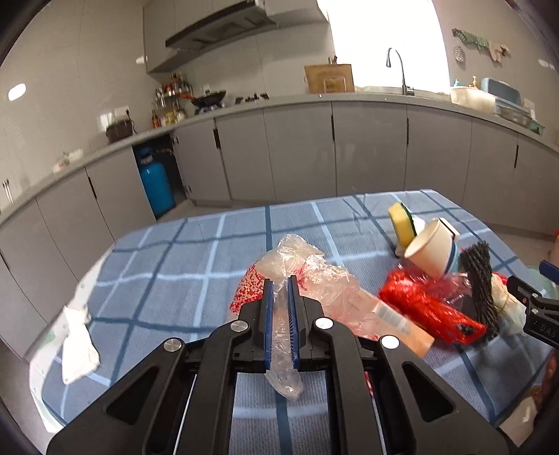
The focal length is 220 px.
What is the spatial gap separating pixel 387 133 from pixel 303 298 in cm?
121.1

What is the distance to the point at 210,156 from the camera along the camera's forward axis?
1.526 metres

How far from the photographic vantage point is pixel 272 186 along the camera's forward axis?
1.477 m

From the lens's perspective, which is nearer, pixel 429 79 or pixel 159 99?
pixel 429 79

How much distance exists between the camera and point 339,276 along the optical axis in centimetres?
13.5

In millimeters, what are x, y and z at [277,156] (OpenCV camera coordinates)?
(4, -468, 1341)

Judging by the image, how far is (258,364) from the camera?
0.062 metres

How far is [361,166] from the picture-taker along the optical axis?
1163 mm

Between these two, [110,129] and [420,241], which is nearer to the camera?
[420,241]

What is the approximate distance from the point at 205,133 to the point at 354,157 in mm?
1056

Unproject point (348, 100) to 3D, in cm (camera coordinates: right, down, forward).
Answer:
(39.0, -70.0, 98.1)

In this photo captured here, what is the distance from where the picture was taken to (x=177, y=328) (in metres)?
0.248

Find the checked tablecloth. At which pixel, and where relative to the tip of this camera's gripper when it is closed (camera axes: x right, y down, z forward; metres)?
(168,280), offset (-0.187, 0.052, 0.199)

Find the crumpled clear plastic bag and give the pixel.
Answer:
(307, 277)

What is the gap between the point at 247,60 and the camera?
1.499m

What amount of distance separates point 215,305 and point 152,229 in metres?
0.345

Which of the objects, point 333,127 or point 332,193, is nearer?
point 333,127

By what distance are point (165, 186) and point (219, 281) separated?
165.7cm

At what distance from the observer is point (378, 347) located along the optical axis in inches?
2.39
